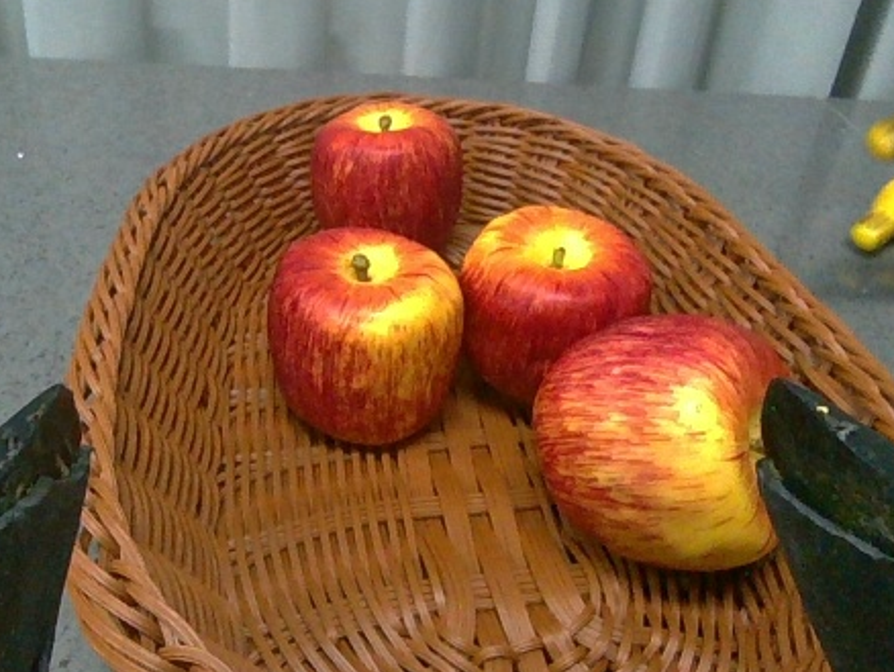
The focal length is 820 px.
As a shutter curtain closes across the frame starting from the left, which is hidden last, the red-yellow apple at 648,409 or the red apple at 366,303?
the red-yellow apple
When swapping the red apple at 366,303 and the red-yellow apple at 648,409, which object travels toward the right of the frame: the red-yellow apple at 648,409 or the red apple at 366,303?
the red apple
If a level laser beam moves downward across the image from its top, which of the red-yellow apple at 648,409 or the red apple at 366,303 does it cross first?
the red apple
